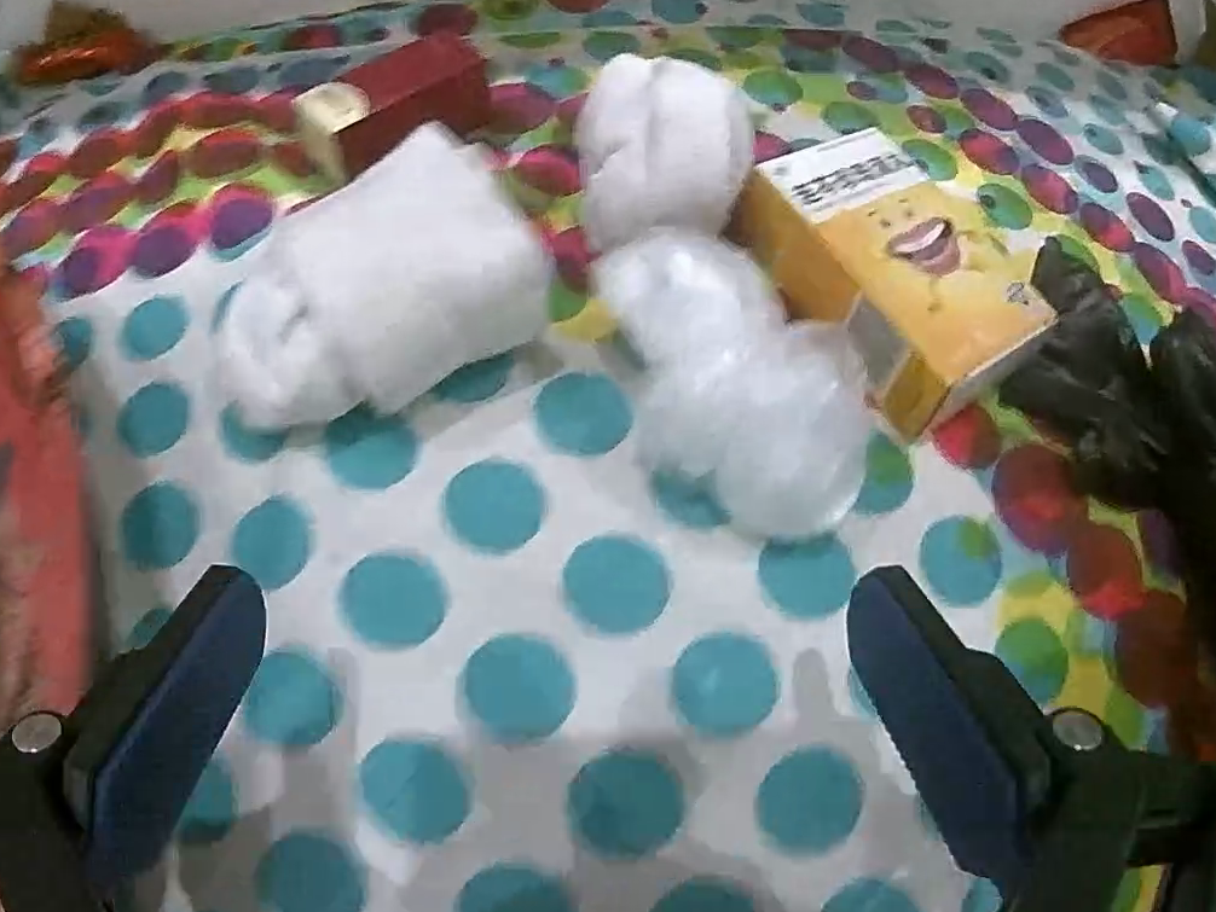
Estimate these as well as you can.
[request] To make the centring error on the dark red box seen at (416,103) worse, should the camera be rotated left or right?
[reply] right
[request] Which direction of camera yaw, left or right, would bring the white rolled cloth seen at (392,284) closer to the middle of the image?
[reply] left
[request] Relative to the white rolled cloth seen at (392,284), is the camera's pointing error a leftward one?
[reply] no
